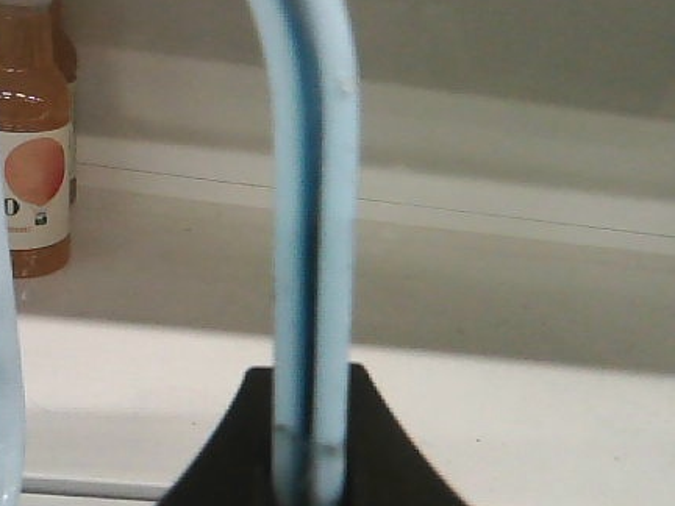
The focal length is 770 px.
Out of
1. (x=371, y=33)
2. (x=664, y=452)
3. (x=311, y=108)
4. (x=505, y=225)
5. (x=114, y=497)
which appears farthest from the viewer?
(x=505, y=225)

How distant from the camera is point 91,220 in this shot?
590 mm

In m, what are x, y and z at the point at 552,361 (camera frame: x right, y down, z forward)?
(0.142, 0.072, 0.521)

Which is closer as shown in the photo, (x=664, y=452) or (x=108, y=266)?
(x=664, y=452)

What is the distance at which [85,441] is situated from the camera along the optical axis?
375 millimetres

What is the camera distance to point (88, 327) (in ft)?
1.522

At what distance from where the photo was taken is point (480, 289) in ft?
1.946

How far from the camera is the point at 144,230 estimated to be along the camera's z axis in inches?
23.42

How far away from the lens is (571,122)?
0.654 m

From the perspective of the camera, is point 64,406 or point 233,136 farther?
point 233,136

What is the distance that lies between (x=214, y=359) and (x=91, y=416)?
0.297ft

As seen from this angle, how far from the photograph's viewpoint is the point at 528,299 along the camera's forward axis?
1.953ft

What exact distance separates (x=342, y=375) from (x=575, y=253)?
0.630 m

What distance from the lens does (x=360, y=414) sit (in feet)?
0.348

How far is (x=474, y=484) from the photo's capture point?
0.502 meters

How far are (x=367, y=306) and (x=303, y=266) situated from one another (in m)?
0.453

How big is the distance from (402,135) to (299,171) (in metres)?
0.561

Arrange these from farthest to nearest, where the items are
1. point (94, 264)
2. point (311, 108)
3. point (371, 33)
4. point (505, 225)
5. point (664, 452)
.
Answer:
1. point (505, 225)
2. point (371, 33)
3. point (94, 264)
4. point (664, 452)
5. point (311, 108)

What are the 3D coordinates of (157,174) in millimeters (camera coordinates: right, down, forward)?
(-152, -66, 641)

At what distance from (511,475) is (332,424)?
0.356 metres

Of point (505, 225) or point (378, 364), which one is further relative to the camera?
point (505, 225)

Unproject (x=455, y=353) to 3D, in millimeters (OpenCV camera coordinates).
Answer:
(78, 66, 513)

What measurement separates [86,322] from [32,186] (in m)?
0.094
